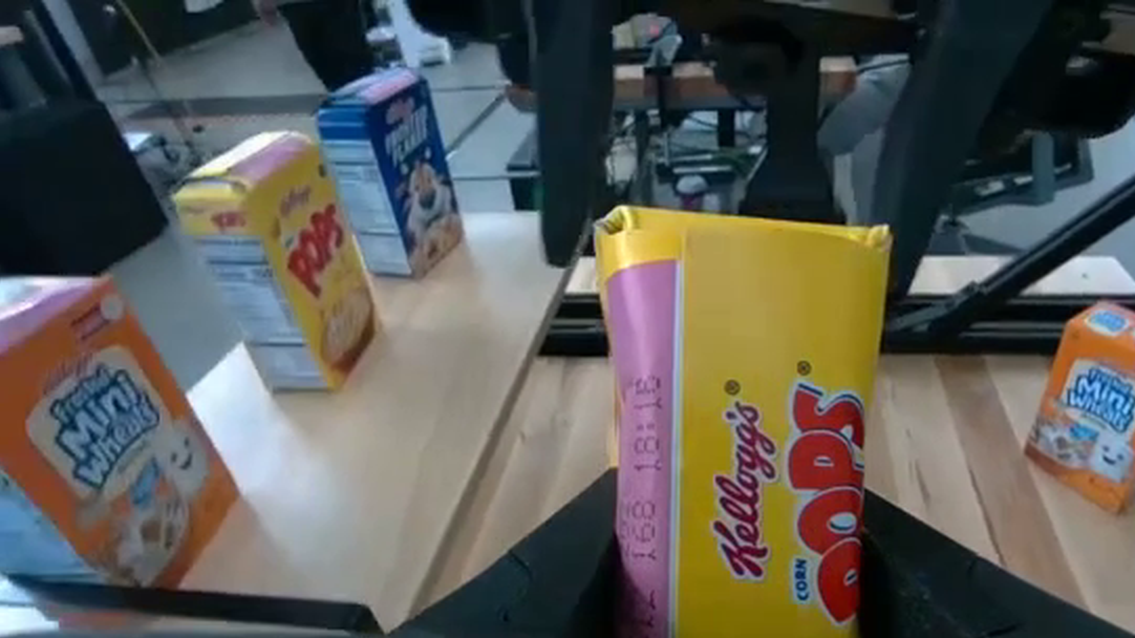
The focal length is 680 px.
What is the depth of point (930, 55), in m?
0.126
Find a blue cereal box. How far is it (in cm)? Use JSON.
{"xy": [376, 118], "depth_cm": 42.3}
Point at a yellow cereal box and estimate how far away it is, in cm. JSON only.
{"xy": [259, 208], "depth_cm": 32.4}
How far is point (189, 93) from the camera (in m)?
4.519
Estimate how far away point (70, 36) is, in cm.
371.4
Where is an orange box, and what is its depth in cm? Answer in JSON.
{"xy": [1131, 364], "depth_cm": 41.7}
